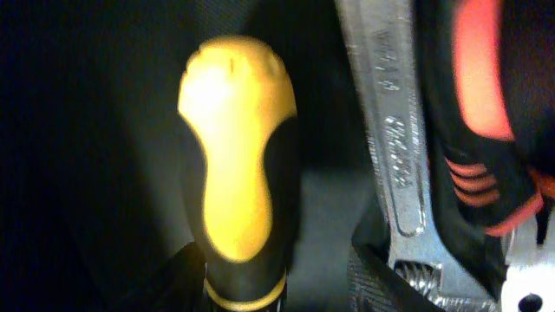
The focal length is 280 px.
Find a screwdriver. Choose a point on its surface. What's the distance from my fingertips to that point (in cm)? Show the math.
Where the fingertips would meet: at (274, 258), depth ~ 9.5 cm
Screwdriver: at (238, 108), depth ~ 5.8 cm
Forward = object depth - fingertip depth = 5.8 - 9.5 = -3.7 cm
Right of the fingertips ~ -0.7 cm
Down from the fingertips ~ -4.4 cm
Distance = sqrt(forward**2 + right**2 + down**2) = sqrt((-3.7)**2 + (-0.7)**2 + (-4.4)**2) = 5.8 cm
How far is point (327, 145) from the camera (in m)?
0.087
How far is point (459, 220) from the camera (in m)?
0.081
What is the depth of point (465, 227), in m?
0.081
